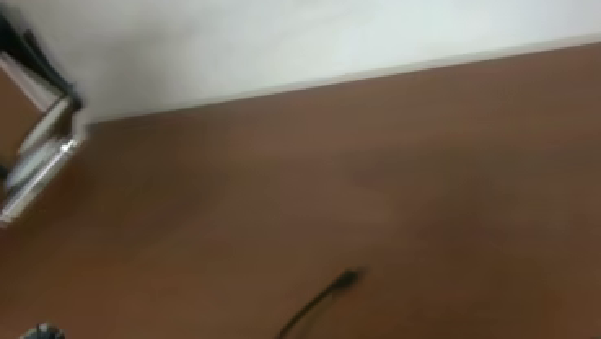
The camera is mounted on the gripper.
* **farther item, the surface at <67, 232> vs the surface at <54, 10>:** surface at <54, 10>
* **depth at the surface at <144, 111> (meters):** 0.948
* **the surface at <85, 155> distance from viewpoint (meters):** 0.912
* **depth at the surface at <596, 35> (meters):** 0.528
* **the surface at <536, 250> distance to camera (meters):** 0.373
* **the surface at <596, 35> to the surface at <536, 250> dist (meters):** 0.286
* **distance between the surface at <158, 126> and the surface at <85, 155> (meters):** 0.148
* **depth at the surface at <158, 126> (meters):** 0.871
